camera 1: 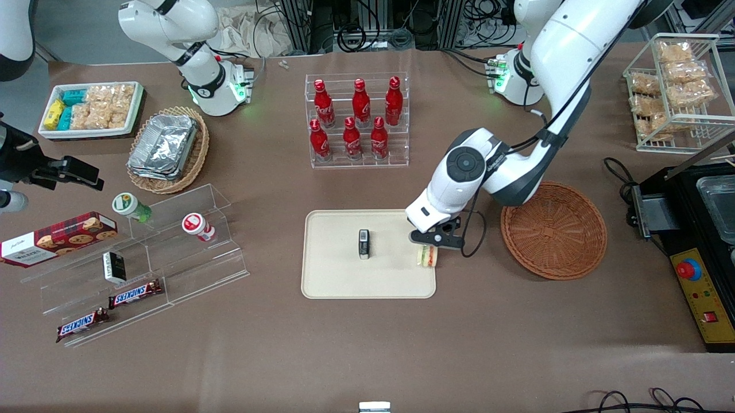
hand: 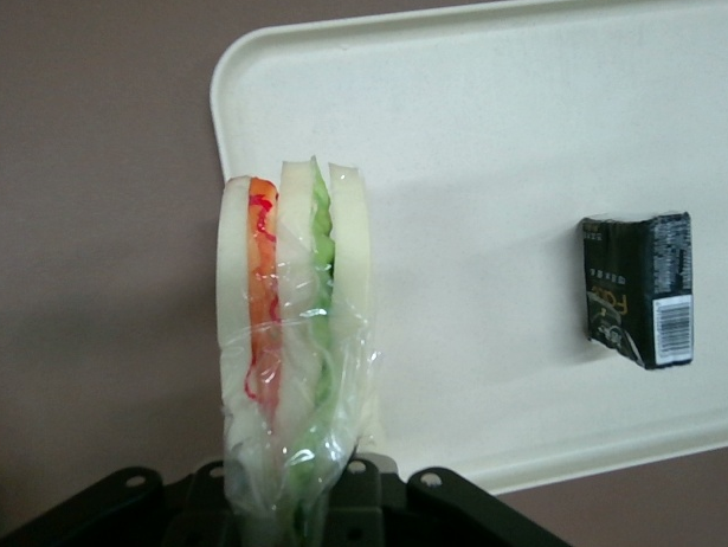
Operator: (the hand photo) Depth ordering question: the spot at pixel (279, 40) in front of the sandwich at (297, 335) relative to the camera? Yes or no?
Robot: no
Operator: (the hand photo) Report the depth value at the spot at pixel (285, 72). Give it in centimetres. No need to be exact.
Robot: Somewhere near 24 cm.
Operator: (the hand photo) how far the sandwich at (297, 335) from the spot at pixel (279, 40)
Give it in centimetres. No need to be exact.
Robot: Close to 18 cm.
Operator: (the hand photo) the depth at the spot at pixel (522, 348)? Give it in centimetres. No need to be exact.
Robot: It's about 27 cm away.
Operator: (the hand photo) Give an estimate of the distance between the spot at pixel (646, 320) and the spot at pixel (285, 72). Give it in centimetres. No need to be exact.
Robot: That's roughly 21 cm.
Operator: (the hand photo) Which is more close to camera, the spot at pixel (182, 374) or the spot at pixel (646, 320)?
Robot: Pretty sure it's the spot at pixel (646, 320).
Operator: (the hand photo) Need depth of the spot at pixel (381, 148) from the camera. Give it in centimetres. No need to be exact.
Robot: The spot at pixel (381, 148) sits about 24 cm away.
